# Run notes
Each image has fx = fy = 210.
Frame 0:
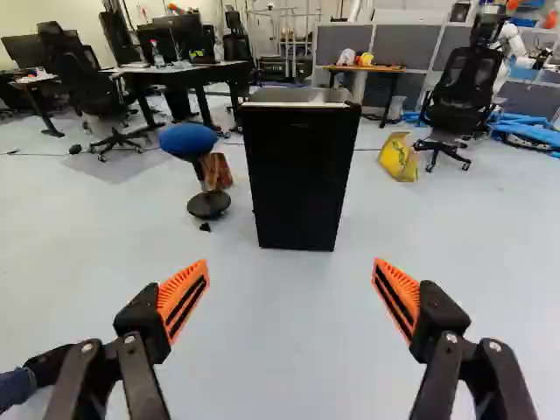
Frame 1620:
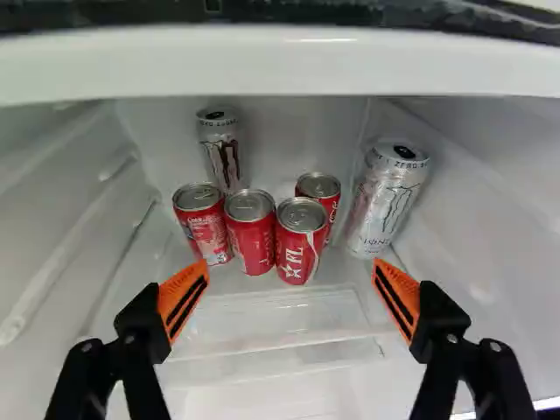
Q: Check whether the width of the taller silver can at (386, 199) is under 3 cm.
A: No.
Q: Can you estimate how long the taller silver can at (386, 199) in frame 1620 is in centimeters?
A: 15.2
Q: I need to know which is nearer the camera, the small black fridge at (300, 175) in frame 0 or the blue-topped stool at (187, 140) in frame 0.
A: small black fridge
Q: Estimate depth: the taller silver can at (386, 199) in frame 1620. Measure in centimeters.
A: 22.6
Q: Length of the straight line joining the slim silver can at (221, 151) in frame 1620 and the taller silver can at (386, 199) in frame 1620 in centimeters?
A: 21.3
